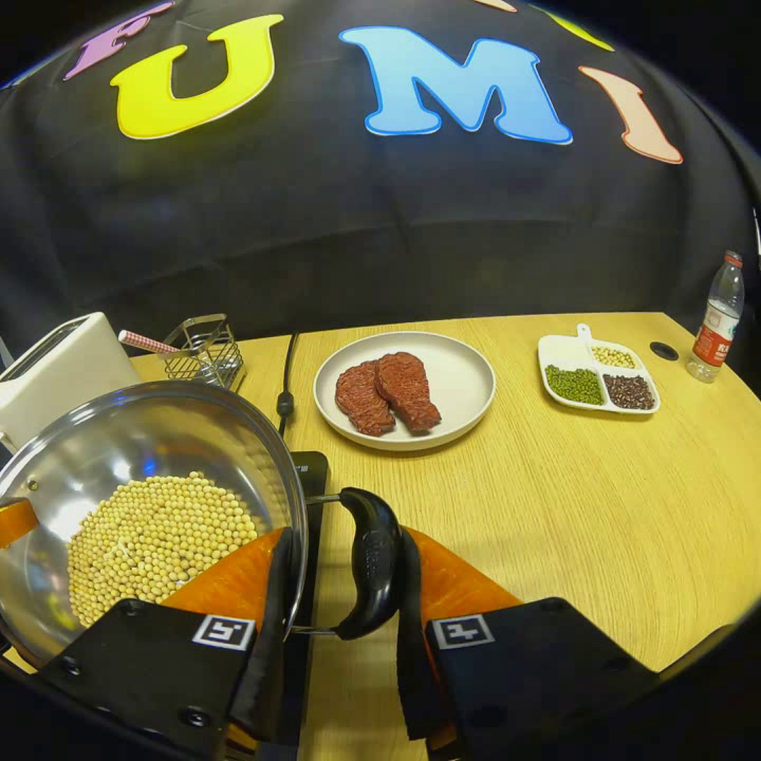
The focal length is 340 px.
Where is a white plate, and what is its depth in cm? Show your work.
Pixel: (462, 382)
Endpoints: (314, 391), (495, 391)
Size in pixels = 495 - 314 = 181 px
True size: about 20.5 cm
Distance = focal length * true size / size in pixels = 340 * 20.5 / 181 = 38.5 cm
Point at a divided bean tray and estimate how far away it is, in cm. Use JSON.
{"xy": [561, 350], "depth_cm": 39.5}
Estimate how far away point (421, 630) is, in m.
0.067
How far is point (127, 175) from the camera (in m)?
0.393
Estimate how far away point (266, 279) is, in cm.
53.7
